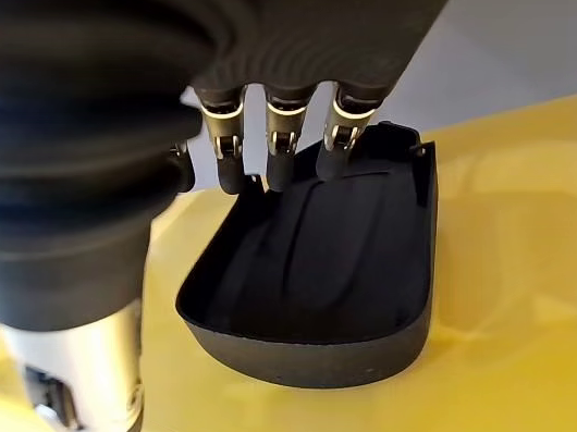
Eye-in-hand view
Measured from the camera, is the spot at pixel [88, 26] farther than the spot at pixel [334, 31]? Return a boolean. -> False
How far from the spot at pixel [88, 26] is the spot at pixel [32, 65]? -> 9 mm.
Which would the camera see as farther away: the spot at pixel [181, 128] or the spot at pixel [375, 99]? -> The spot at pixel [375, 99].
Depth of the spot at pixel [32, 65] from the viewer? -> 43 mm.
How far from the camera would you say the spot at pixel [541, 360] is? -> 197 mm.
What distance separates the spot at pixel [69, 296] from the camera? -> 61 mm.
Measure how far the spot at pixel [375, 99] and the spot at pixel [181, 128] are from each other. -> 87 mm.
